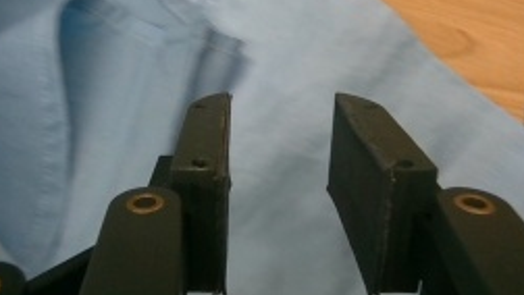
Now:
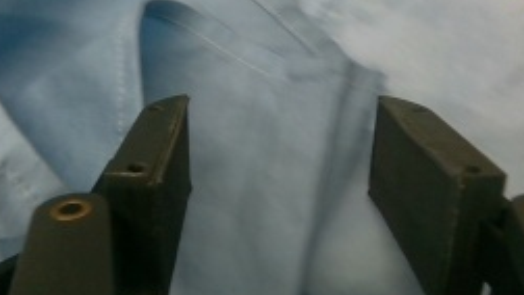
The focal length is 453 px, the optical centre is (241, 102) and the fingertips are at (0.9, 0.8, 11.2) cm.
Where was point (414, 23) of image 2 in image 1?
[275, 10]
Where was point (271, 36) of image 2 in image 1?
[157, 16]
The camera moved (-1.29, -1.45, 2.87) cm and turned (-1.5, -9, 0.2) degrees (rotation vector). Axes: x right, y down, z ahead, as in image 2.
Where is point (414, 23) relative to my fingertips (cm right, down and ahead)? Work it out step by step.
Match in image 1: (275, 10)
Lens distortion: small
Without the rotation = (275, 10) rotated by (1.5, 9, -0.2) degrees = (348, -5)
Disparity in x = 348 - 414 = -66 px
Pixels from centre = 348 - 241 = 107 px
Depth = (focal length * move right - pixels from centre * move ahead) / disparity = (453 * (-1.29) - 107 * 2.87) / (-66) = (-584.37 - 307.09) / (-66) = -891.46 / (-66) = 13.5 cm
Right of the camera = (x - centre x) * depth / focal length = (414 - 241) * 13.5 / 453 = 5.2 cm
Down from the camera = (y - centre y) * depth / focal length = (23 - 102) * 13.5 / 453 = -2.4 cm
Offset = (right, down, depth) - fingertips = (5.2, -2.4, 13.5) - (0.9, 0.8, 11.2) = (4.3, -3.2, 2.3) cm
Between the fingers? no
